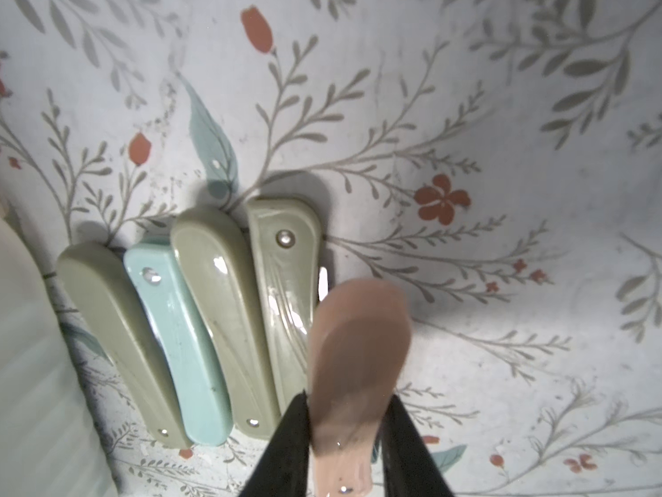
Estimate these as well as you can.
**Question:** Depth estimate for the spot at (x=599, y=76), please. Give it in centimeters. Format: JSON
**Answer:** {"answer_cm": 6.6}

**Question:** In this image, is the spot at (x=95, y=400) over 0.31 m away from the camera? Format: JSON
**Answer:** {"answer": false}

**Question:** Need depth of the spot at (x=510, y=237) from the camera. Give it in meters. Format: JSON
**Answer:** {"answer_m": 0.086}

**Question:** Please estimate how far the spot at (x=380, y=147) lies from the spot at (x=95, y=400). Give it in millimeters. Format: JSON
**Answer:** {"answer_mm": 183}

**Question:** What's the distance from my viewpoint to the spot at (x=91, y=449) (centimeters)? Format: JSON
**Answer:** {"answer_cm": 15.9}

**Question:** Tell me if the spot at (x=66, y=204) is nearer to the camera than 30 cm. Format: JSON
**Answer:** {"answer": true}

